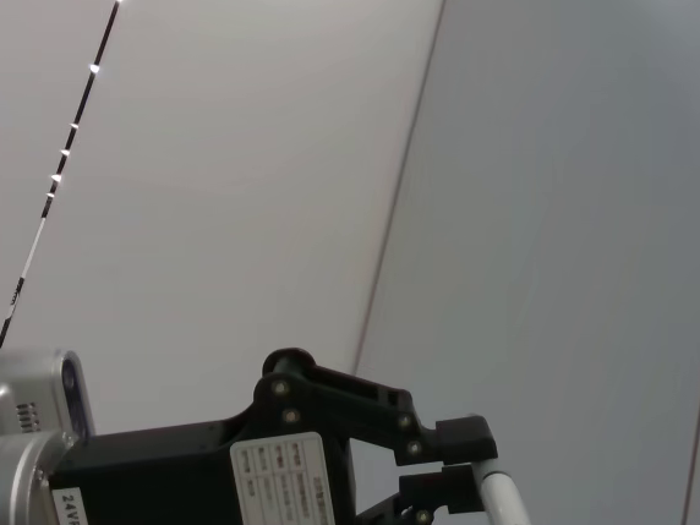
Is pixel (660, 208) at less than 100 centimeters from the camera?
yes
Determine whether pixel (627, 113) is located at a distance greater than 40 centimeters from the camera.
yes
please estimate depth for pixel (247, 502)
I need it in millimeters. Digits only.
194
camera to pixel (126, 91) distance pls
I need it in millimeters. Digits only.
757
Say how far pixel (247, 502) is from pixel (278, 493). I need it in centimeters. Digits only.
0.8
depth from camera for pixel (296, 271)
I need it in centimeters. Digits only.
81.2
